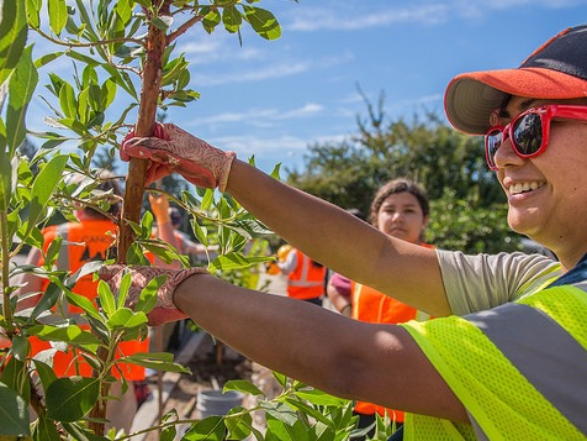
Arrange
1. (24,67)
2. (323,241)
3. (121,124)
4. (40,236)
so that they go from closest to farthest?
(24,67), (40,236), (121,124), (323,241)

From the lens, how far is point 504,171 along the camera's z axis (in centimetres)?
135

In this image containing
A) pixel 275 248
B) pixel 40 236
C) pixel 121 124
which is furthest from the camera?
pixel 275 248

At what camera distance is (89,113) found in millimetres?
1257

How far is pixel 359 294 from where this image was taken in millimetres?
3599

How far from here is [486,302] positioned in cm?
155

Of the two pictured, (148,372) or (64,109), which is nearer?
(64,109)

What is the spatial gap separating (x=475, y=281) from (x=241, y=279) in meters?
6.12

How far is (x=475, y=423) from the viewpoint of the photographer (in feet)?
3.02

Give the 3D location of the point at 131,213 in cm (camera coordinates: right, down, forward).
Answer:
(-34, -2, 123)

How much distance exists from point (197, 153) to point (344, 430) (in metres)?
0.74

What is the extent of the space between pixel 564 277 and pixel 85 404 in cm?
89

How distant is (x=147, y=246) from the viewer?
1.26 meters

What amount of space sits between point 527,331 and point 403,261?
27.3 inches

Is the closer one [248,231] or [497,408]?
[497,408]

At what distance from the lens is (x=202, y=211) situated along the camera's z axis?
1.46 meters

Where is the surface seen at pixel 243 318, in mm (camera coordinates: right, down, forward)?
(-84, 164, 985)

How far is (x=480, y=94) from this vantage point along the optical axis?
1.55m

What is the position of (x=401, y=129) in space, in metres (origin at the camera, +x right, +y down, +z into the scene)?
(3.39, -2.87, 18.48)

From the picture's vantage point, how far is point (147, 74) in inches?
48.3

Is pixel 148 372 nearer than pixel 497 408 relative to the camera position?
No

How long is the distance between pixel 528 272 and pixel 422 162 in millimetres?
16701

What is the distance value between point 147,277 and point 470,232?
8.78 m
